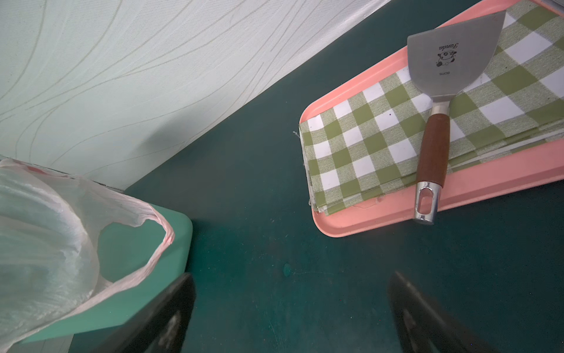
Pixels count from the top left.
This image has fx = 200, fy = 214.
Prompt: After a quarter turn to the right, which edge would the pink tray located at (x=381, y=211) be closer to, the bottom or top?
[a] top
[b] bottom
Response: b

Prompt: Camera's-eye view: which sideways move, left or right, would risk hitting the metal spatula located at (x=439, y=61)?
[a] right
[b] left
Response: a

